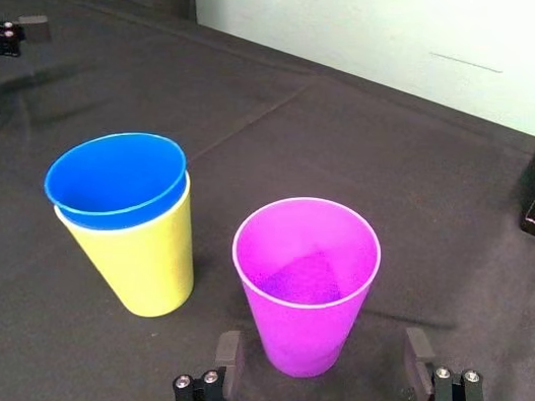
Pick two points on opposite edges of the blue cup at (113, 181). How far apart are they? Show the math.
Physical size ~ 6.3 cm
Endpoints: (46, 181), (185, 181)
Size in the image = 185 - 46 = 139 px
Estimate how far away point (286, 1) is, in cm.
82.1
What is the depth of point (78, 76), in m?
0.470
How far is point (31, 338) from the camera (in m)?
0.227
